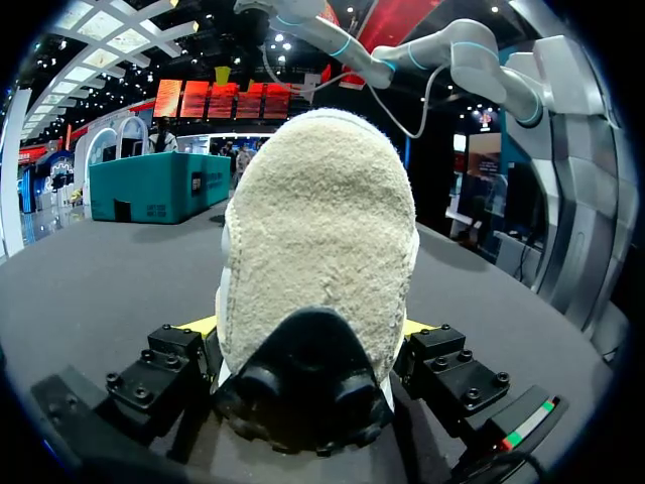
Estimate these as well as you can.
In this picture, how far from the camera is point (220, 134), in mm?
Roughly 4247 millimetres.
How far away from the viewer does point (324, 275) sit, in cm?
Looks like 5.1 centimetres.
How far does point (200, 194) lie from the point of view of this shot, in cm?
45.2 centimetres, roughly.
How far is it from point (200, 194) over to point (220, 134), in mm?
I'd say 4896 millimetres.
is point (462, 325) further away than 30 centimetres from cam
Nope.
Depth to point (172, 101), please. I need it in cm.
About 367.9 centimetres.
